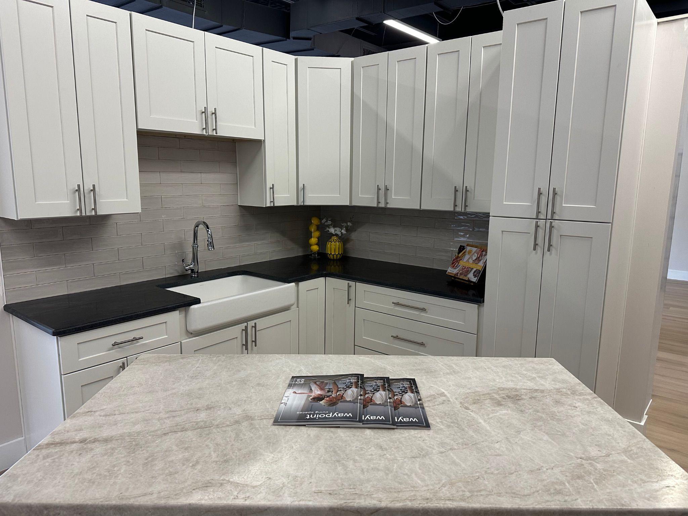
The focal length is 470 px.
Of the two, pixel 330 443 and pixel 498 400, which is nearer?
pixel 330 443

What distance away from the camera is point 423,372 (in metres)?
1.62

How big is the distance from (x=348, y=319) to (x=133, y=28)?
91.2 inches

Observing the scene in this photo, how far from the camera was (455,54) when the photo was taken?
3055 millimetres

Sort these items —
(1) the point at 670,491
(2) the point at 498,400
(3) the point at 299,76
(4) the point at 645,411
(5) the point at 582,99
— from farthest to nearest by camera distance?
(3) the point at 299,76
(4) the point at 645,411
(5) the point at 582,99
(2) the point at 498,400
(1) the point at 670,491

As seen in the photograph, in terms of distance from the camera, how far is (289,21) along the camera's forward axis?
4648 millimetres

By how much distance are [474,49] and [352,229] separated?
5.83 feet

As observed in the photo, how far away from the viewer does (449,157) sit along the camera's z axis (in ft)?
10.4

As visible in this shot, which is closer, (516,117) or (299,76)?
(516,117)

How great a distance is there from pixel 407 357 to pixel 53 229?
214 cm

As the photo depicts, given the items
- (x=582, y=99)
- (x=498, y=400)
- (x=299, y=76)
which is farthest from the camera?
(x=299, y=76)

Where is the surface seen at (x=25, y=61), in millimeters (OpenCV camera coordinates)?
(-1484, -916, 2191)

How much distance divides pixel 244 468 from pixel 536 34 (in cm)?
256

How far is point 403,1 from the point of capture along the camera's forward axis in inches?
145

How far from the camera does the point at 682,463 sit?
268 centimetres

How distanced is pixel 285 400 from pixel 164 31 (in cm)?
231

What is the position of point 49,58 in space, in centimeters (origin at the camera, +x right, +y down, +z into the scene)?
(-142, -96, 226)

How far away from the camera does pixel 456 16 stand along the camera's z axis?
4.33m

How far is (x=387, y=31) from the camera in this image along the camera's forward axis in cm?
566

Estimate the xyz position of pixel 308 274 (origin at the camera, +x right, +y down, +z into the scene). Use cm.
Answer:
(-25, 12, 341)

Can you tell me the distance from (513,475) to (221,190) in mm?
2960

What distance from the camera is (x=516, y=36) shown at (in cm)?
259

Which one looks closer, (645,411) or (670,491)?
(670,491)
